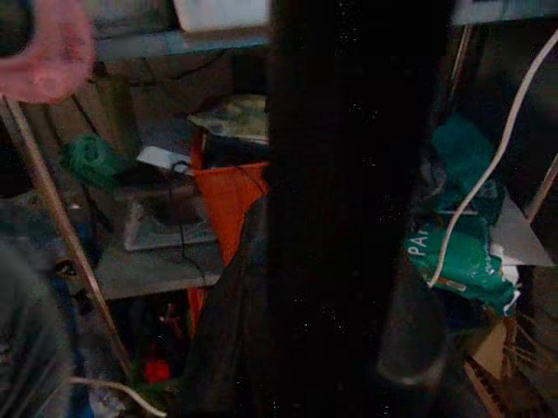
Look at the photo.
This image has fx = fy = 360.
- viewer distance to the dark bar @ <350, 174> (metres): 0.043
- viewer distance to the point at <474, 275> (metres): 0.541
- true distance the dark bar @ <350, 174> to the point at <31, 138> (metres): 0.500
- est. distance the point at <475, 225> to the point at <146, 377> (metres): 0.681
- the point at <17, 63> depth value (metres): 0.340
